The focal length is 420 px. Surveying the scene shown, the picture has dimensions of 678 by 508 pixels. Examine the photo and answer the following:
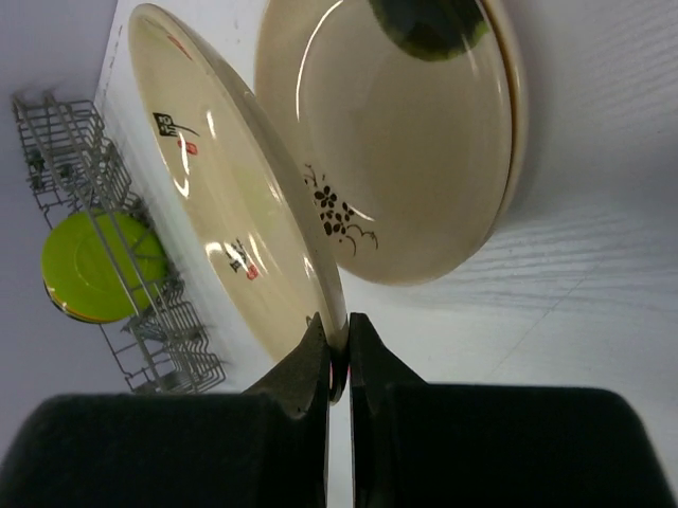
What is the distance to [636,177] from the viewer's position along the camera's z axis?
13.1cm

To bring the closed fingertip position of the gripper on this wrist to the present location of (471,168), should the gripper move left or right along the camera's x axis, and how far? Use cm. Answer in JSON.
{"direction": "right", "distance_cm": 5.1}

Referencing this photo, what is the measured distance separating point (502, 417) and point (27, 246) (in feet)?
3.378

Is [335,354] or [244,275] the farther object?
[244,275]

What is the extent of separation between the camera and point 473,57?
142 mm

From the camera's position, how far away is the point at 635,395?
0.158 m

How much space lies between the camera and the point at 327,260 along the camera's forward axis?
0.115m

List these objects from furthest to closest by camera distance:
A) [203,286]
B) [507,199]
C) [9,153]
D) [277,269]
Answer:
[9,153] > [203,286] > [277,269] > [507,199]

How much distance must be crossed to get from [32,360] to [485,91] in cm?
99.1

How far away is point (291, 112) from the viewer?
23.2cm

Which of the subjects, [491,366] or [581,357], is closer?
[581,357]

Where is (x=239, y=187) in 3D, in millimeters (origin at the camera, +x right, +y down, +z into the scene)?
(-47, -31, 186)

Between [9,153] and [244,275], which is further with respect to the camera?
[9,153]

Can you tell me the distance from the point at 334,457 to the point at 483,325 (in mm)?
137

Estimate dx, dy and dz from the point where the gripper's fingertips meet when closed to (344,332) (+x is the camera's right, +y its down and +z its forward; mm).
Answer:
(2, -2, -31)

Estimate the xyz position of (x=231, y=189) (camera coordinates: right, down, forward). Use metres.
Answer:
(-0.052, -0.031, 0.191)

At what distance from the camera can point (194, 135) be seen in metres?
0.183

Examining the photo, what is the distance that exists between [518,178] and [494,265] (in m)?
0.050

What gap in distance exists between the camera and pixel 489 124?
14.4 centimetres

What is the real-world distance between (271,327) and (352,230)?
0.068 m

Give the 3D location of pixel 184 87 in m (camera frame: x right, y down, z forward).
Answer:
(-0.064, -0.068, 0.165)

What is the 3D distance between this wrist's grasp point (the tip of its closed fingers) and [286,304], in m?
0.050

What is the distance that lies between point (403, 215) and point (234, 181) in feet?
0.260

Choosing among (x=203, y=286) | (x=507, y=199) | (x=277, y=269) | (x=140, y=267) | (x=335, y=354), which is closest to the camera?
(x=335, y=354)

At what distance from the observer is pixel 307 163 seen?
0.238m

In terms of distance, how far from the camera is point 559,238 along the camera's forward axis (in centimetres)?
15.7

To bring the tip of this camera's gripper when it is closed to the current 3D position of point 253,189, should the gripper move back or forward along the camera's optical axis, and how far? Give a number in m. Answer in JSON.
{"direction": "forward", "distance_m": 0.031}
